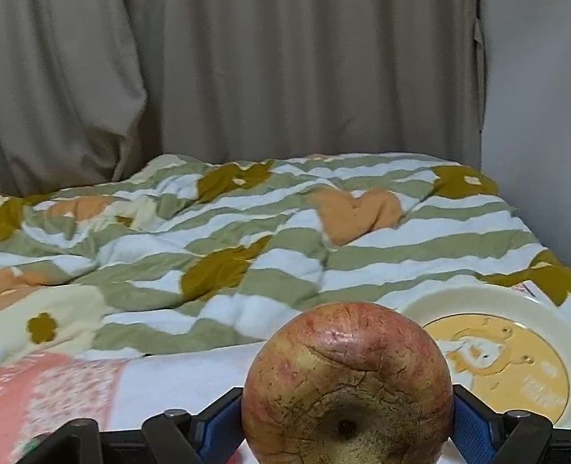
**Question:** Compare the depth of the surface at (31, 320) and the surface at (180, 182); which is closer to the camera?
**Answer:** Closer: the surface at (31, 320)

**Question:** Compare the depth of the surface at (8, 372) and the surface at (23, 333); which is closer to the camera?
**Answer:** Closer: the surface at (8, 372)

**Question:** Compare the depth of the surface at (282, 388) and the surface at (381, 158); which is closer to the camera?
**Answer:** Closer: the surface at (282, 388)

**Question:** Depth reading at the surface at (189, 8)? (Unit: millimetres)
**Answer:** Maybe 1205 mm.

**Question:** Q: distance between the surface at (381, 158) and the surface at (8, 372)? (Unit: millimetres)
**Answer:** About 1163 mm, straight-line.

